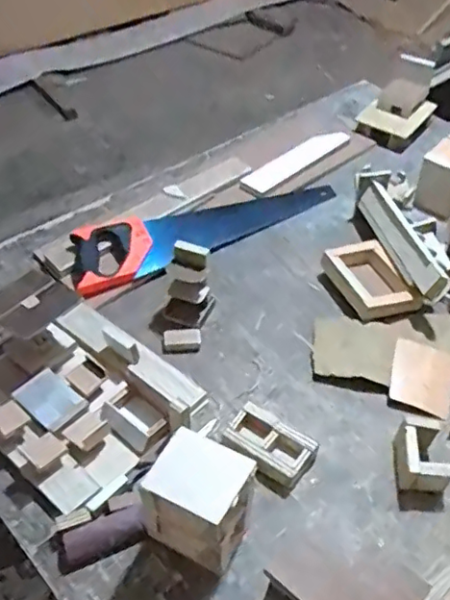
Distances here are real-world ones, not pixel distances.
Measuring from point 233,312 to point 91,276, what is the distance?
0.766 ft

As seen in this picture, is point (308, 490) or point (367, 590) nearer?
point (367, 590)

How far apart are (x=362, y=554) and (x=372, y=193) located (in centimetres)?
65.4

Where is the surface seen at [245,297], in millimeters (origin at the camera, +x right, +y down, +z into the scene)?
(36, -3, 1003)

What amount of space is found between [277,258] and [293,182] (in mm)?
218

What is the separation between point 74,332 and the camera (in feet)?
2.753

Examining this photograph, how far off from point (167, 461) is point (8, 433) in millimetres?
261

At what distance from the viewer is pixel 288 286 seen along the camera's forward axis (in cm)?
102.0

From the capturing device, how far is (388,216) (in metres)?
1.028

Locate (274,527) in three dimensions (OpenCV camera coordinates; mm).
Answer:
(62, 281, 716)

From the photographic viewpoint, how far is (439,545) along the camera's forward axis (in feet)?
2.283

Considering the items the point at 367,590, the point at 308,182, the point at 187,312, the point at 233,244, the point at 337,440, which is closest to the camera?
the point at 367,590

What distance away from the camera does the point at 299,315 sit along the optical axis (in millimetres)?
967

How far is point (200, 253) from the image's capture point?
885 mm

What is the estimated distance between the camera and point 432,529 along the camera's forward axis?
2.337 feet

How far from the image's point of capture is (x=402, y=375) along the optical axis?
862mm

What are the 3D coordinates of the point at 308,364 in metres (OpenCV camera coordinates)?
(0.127, 0.098, 0.894)

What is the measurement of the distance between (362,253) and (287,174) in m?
0.283

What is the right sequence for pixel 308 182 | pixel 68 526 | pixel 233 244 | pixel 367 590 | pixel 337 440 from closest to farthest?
1. pixel 367 590
2. pixel 68 526
3. pixel 337 440
4. pixel 233 244
5. pixel 308 182

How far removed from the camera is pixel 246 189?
119.0cm

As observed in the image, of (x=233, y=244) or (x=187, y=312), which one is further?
(x=233, y=244)

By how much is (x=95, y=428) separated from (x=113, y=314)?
27.4 cm

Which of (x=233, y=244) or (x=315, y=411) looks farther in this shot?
(x=233, y=244)
